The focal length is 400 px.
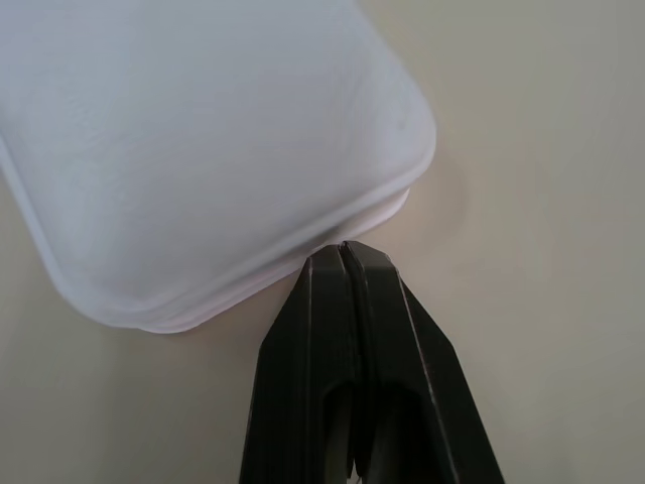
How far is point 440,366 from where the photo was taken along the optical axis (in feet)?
0.191

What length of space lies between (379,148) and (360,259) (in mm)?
28

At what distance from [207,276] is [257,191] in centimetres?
2.0

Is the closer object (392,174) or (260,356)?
(260,356)

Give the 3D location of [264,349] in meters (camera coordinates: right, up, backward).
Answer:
(-0.008, -0.017, -0.061)

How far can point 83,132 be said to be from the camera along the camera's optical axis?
0.087 meters

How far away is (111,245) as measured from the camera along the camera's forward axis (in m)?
0.080

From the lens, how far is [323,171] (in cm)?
8.3

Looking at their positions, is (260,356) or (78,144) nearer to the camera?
(260,356)

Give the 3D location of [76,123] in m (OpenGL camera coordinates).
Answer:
(-0.054, 0.026, -0.088)

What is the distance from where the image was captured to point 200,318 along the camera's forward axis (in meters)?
0.087

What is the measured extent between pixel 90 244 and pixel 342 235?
53mm

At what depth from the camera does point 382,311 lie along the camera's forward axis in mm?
63

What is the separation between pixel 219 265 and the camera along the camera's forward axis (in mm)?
79

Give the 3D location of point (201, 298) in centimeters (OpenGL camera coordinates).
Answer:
(-2.3, -1.2, -8.0)

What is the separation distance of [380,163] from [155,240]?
0.050 metres

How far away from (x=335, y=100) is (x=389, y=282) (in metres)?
0.044

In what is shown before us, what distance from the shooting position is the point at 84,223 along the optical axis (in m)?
0.082

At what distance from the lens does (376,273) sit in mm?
70

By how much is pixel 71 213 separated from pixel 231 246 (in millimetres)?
35
